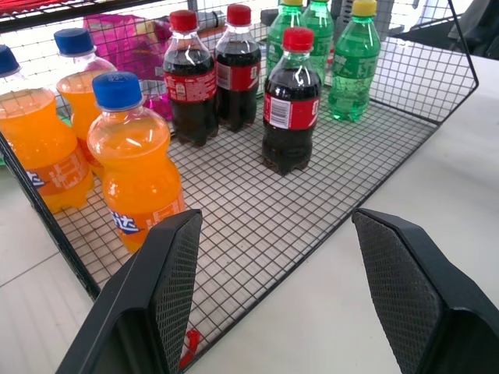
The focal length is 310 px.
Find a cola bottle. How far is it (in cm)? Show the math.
Pixel: (290, 97)
Endpoints: (284, 175), (299, 27)
Size in pixels = sqrt((299 - 284)^2 + (175 - 27)^2) = 149 px
Real size: about 16.0 cm
Distance from the camera = focal length * real size / size in pixels = 310 * 16.0 / 149 = 33.3 cm
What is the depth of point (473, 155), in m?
0.404
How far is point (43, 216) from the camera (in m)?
0.132
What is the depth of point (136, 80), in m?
0.198
